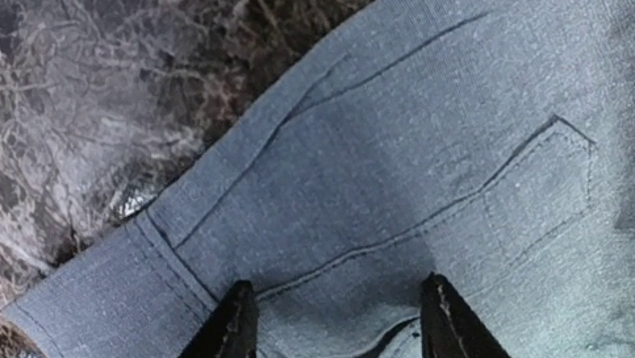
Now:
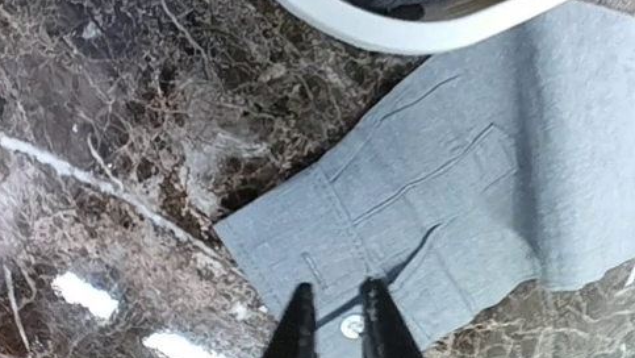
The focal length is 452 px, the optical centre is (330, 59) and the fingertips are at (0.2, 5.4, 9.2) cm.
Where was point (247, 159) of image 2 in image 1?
[161, 163]
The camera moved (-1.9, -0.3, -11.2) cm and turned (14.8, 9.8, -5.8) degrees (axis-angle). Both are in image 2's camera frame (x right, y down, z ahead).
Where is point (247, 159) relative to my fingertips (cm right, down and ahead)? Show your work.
In image 1: (161, 163)
Lens distortion: large, but it mostly cancels out here
With the camera's turn undone = (161, 163) rotated by (-14.8, -9.8, 5.8) degrees = (24, 287)
Disparity in x = 24 - 247 = -223 px
Pixels from centre = 24 - 330 = -306 px
Depth = (focal length * move right - pixels from centre * move ahead) / disparity = (452 * (-1.9) - (-306) * (-11.2)) / (-223) = (-858.8 - 3427.2) / (-223) = -4286 / (-223) = 19.2 cm
Right of the camera: about -3.6 cm
Down from the camera: about 4.4 cm
From the fingertips = (right, down, depth) - fingertips = (-3.6, 4.4, 19.2) - (0.2, 5.4, 9.2) = (-3.8, -1.0, 10.0) cm
Is that point where the fingertips would close? no
